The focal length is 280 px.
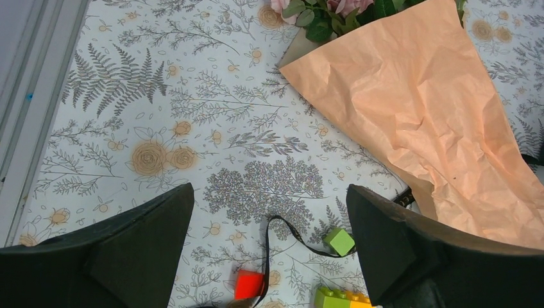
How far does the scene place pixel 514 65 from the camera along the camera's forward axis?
0.455 m

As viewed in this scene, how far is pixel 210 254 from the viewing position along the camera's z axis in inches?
13.12

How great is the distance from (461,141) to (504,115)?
71 millimetres

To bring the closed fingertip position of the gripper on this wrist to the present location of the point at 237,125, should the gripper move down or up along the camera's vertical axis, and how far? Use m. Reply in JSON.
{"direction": "up", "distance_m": 0.060}

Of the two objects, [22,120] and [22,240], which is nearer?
[22,240]

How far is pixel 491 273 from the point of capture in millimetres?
51

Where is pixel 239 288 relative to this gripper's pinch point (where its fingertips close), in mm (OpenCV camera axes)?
(-35, 128, 156)

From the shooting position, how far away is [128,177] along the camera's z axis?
335 mm

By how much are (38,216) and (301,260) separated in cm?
31.4

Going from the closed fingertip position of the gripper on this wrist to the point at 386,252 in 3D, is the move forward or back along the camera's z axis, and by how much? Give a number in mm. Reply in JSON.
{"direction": "back", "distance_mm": 52}

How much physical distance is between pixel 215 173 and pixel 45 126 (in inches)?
8.75

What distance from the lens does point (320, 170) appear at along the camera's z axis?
0.372 m

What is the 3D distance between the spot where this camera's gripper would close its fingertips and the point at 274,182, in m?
0.212

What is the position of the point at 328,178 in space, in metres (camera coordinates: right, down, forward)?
(0.075, 0.029, 0.372)

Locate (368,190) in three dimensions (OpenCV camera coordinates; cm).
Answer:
(4.4, 1.6, 12.8)

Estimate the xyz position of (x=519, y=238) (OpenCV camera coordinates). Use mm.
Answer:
(308, 102, 341)

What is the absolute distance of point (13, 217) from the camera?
1.055 feet

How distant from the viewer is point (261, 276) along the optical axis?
32.6 centimetres

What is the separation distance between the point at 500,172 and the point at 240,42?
0.390 m

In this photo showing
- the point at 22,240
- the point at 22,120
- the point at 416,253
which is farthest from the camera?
the point at 22,120

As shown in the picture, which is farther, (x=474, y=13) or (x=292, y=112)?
(x=474, y=13)

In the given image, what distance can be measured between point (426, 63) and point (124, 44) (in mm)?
394

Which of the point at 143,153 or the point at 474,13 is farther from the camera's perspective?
the point at 474,13

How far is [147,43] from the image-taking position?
369 mm

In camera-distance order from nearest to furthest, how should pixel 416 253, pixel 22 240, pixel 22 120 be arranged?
pixel 416 253 → pixel 22 240 → pixel 22 120

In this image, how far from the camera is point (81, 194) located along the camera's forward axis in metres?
0.324

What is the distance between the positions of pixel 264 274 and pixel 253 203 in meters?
0.087
